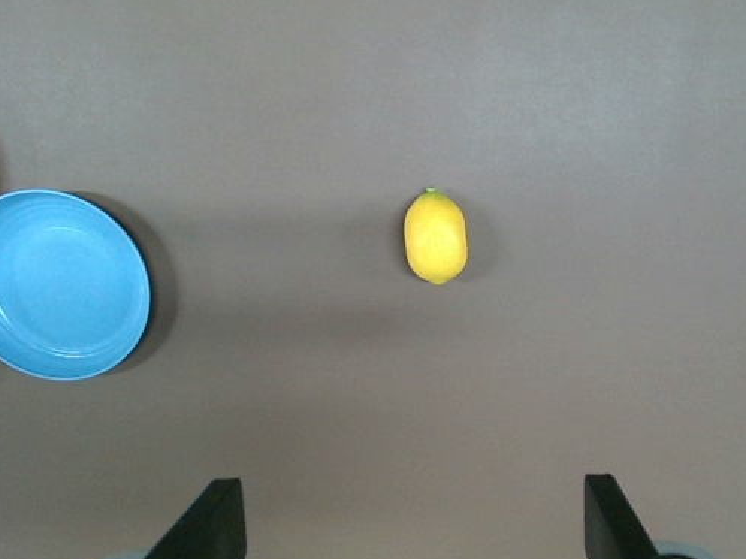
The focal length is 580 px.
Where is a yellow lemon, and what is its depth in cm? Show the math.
Pixel: (437, 236)
Edge pixels: (435, 190), (435, 284)
Size in the image = 284 - 190 = 94 px
Real size ≈ 9.0 cm
Depth = focal length · real size / size in the image = 580 · 9.0 / 94 = 55.5 cm
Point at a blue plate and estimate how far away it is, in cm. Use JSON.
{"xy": [56, 286], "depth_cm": 59.6}
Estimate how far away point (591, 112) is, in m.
0.57
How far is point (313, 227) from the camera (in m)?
0.59
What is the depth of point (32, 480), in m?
0.66
